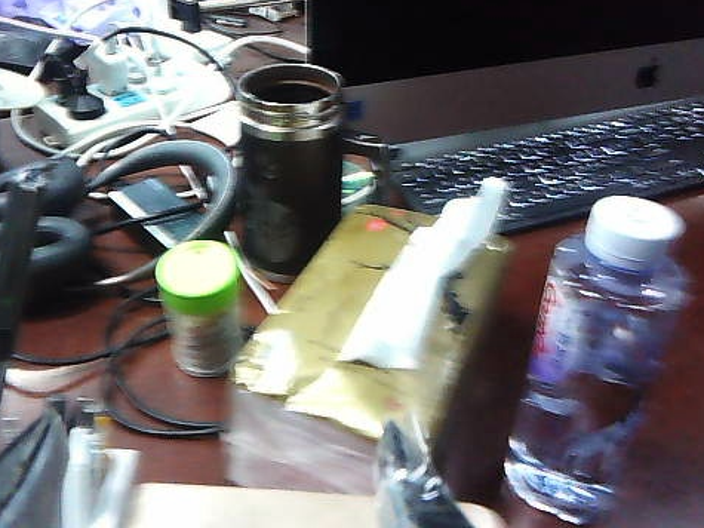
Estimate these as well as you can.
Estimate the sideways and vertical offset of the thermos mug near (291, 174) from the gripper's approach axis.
Right 1.0 centimetres; down 17.3 centimetres

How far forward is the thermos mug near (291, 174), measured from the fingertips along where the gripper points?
34.7 centimetres

